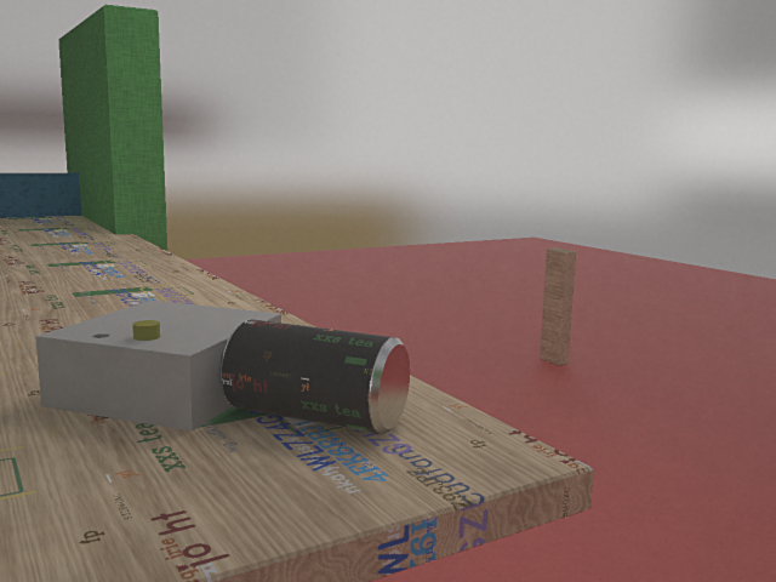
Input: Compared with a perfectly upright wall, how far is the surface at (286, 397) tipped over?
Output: 13°
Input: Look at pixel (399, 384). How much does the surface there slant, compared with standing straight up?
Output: 0°
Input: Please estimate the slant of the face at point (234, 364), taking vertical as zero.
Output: 17°
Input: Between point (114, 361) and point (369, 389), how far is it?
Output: 0.183 m
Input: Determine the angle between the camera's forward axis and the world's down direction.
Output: 79°
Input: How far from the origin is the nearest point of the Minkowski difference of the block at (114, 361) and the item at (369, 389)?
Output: 0.005 m
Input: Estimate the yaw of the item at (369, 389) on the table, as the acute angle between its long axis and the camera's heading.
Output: 68°
